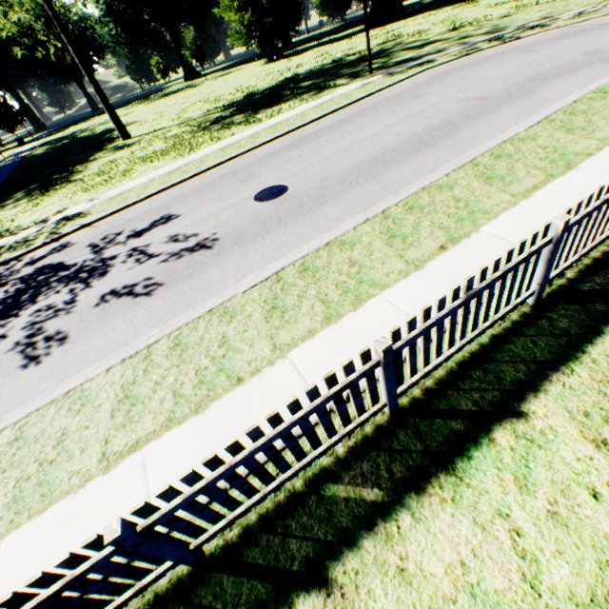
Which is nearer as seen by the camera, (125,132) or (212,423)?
(212,423)

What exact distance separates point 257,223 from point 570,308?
6603 millimetres

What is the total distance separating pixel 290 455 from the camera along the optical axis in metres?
3.43

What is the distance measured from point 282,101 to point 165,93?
160ft

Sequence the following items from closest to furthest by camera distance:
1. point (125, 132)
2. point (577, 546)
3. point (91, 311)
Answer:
point (577, 546), point (91, 311), point (125, 132)

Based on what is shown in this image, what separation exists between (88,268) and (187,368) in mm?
6263

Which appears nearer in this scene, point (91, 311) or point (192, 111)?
point (91, 311)

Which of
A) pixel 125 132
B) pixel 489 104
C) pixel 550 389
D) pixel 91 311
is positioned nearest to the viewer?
pixel 550 389

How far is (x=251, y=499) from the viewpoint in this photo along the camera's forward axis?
304cm

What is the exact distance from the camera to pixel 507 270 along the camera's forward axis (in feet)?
10.7

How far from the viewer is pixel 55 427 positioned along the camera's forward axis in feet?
15.2

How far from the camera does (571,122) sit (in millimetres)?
7293

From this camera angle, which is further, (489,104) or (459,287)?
(489,104)

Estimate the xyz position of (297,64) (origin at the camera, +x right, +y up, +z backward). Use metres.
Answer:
(-0.74, 24.88, -31.53)

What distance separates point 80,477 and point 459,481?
14.8ft

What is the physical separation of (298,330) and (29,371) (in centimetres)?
557

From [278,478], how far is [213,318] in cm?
307

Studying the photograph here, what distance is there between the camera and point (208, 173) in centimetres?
1245

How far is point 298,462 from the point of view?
3.38m

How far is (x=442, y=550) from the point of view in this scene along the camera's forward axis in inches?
103

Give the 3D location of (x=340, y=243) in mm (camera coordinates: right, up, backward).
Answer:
(725, 1247, -6188)

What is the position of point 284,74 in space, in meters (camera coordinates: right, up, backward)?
(-1.96, 22.06, -29.23)

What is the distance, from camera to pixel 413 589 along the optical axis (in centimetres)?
251
